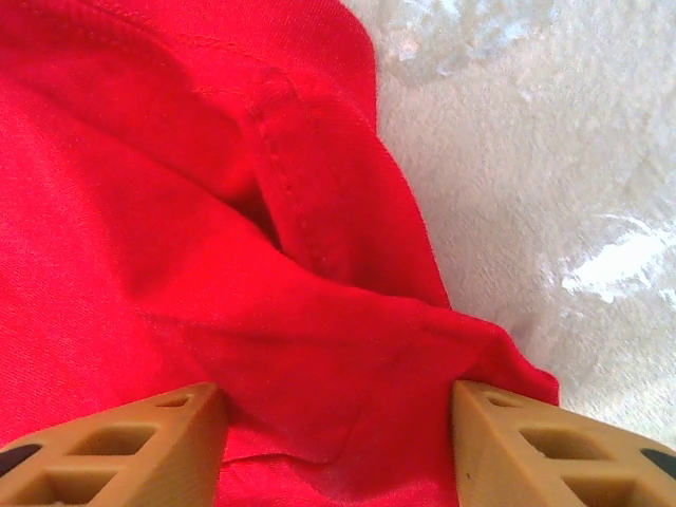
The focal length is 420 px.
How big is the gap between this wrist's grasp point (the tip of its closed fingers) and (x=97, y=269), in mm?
65

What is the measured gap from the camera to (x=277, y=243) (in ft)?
0.29

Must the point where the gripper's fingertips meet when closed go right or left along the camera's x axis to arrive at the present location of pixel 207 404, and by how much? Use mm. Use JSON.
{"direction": "left", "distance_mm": 26}

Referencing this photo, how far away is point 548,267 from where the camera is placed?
0.09 m

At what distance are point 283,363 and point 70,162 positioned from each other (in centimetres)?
6.4

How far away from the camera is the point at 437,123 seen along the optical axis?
0.08 meters

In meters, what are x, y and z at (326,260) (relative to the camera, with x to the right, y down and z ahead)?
(-0.002, 0.002, 0.087)

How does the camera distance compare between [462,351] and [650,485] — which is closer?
[650,485]

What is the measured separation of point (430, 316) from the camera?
0.08 metres

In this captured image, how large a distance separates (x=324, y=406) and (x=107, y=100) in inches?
3.21

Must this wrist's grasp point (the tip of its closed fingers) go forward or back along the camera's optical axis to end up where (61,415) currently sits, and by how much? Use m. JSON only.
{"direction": "forward", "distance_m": 0.022}

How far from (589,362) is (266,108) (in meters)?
0.09

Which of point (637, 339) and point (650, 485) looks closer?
point (650, 485)

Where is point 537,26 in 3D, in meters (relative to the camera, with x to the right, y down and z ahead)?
(0.036, -0.040, 0.074)

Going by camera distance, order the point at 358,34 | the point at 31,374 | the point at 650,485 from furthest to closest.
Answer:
the point at 31,374, the point at 358,34, the point at 650,485

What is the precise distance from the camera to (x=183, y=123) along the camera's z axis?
0.296ft

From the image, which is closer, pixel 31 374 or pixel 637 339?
pixel 637 339

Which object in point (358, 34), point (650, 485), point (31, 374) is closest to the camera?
point (650, 485)

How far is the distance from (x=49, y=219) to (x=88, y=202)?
0.060 ft

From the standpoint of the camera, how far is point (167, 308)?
0.09 meters

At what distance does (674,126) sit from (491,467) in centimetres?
6.9

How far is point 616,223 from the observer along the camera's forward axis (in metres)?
0.08

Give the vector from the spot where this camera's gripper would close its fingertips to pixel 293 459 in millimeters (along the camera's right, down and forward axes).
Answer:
(-11, 14, 2)

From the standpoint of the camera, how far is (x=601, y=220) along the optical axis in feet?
0.27

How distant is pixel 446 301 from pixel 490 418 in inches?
0.96

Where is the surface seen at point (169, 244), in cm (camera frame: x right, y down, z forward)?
(-3.7, -0.1, 9.2)

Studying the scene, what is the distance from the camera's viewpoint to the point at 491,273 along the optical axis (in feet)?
0.30
